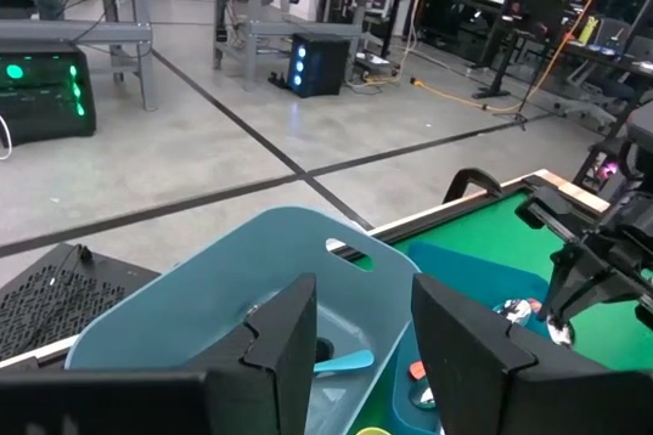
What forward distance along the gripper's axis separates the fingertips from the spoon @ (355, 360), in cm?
It's 23.2 centimetres.

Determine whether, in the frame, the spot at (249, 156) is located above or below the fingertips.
In the frame, the spot at (249, 156) is above the fingertips.

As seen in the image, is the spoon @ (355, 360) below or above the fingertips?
The spoon @ (355, 360) appears below the fingertips in the image.

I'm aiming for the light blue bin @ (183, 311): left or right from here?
Left, that's it.

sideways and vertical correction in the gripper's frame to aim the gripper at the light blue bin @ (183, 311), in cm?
It's 13.9 centimetres to the left and 13.7 centimetres down in the gripper's frame.

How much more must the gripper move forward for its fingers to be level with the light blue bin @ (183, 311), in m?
About 0.201 metres along the axis.

